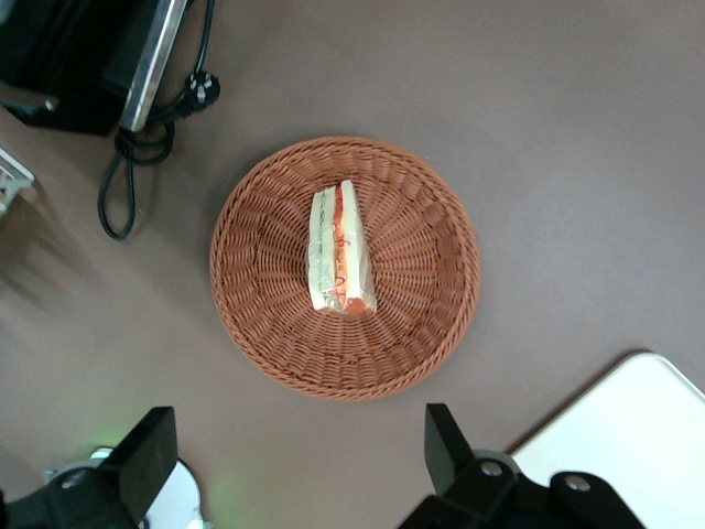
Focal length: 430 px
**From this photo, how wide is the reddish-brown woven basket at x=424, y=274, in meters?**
~0.293 meters

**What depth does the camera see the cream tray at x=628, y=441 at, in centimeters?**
~52.6 centimeters

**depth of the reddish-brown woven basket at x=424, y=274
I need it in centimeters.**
~49.5 centimeters

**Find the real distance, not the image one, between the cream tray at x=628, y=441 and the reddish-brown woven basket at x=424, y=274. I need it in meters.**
~0.332 meters

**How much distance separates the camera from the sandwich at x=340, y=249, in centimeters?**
~41.5 centimeters

